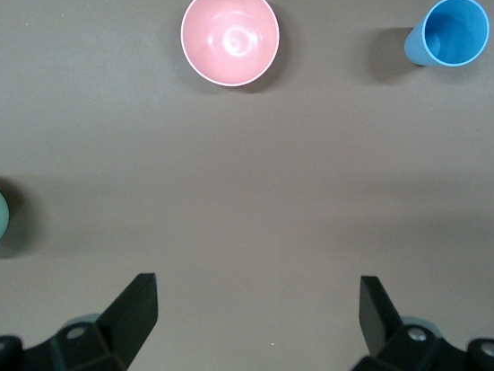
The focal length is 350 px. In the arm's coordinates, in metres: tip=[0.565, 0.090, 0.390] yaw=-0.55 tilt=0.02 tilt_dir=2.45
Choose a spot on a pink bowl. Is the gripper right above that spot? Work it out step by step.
Pink bowl: at (229, 29)
Going straight down, the gripper lands at: (279, 166)
Gap right in the picture ≈ -0.069 m
Gap up in the picture ≈ 0.209 m
Picture right, in the arm's axes = (cos(yaw), sin(yaw)) = (cos(-0.55), sin(-0.55)) = (0.853, -0.523)
Picture up, in the arm's axes = (-sin(yaw), cos(yaw)) = (0.523, 0.853)
Move = gap right × picture right + gap up × picture up = -0.069 × (0.853, -0.523) + 0.209 × (0.523, 0.853) = (0.050, 0.214) m
New position = tip + move = (0.565, 0.090) + (0.050, 0.214) = (0.615, 0.304) m
Distance to move = √(0.050² + 0.214²) = 0.220 m
Lined up (within 0.02 m)? 0.220 ≥ 0.02, so no
